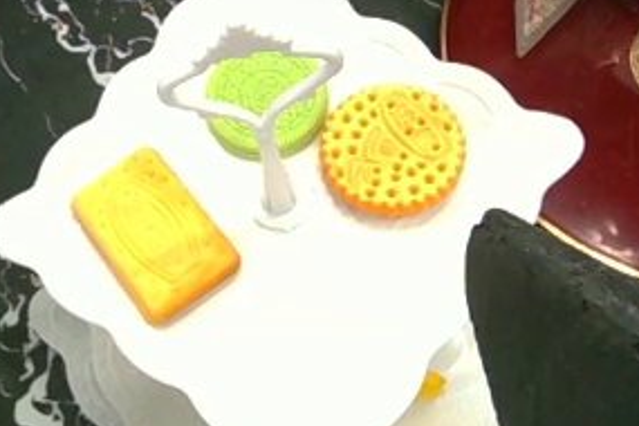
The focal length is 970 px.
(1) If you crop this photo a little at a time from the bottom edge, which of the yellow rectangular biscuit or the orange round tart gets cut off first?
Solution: the yellow rectangular biscuit
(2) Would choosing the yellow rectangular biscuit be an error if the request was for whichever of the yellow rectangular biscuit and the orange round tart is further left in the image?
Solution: no
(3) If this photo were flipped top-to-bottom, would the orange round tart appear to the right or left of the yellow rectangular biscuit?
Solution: right
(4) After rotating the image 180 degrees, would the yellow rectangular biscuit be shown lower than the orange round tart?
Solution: no
